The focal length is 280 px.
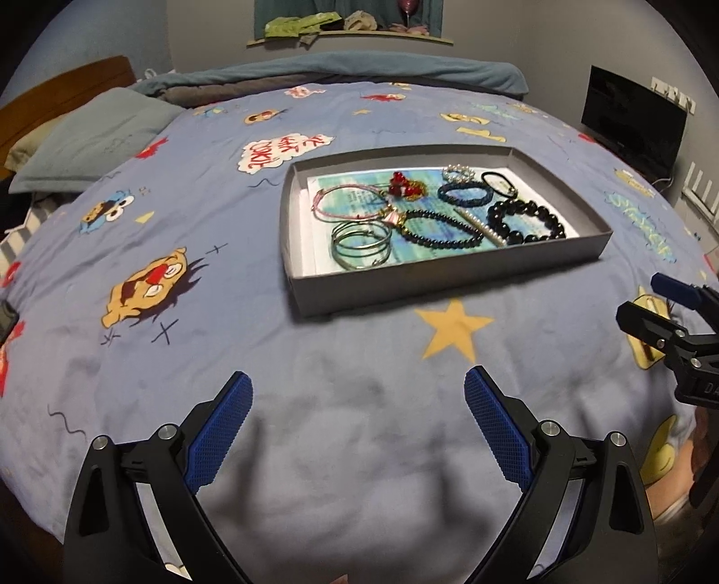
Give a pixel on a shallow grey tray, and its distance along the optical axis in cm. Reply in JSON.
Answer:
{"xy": [450, 264], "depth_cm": 16.5}

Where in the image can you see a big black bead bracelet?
(526,220)

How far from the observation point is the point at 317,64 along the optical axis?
81.5 cm

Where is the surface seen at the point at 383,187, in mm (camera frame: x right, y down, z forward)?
(26, -117, 279)

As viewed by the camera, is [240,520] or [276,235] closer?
[240,520]

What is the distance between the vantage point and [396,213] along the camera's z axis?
0.790ft

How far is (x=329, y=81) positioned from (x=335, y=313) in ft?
3.709

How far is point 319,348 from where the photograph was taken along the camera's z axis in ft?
0.537

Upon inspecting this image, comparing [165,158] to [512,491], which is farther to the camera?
[165,158]

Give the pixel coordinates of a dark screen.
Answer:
[633,120]

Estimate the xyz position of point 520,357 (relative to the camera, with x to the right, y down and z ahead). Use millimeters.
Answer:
(108, 41, 160)

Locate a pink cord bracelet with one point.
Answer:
(345, 205)

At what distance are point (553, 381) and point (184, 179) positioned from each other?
49.6 cm

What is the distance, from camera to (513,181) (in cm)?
29.1

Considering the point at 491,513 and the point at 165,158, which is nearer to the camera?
the point at 491,513

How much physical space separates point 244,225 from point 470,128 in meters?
0.477

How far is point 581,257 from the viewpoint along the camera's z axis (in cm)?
19.1

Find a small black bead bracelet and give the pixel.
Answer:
[440, 228]

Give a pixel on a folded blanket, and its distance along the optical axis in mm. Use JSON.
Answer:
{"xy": [341, 71], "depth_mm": 847}

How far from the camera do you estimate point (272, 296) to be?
190mm

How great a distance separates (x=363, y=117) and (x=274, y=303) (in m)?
0.484

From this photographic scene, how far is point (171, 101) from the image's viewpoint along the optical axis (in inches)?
29.12

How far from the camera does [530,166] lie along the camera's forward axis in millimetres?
275
